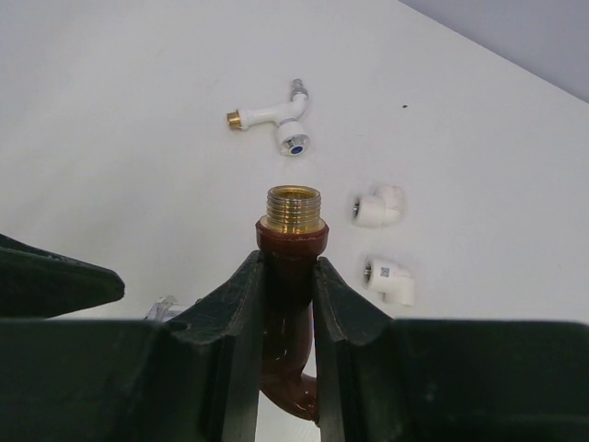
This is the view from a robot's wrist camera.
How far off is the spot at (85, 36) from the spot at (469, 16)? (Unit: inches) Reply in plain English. A straight line from the spot at (469, 16) to the spot at (85, 36) would be 21.5 inches long.
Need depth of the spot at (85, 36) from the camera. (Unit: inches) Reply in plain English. Relative to the camera, the spot at (85, 36) sits at a depth of 18.5 inches.
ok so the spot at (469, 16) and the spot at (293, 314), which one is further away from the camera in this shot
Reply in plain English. Of the spot at (469, 16) and the spot at (293, 314), the one with the larger depth is the spot at (469, 16).
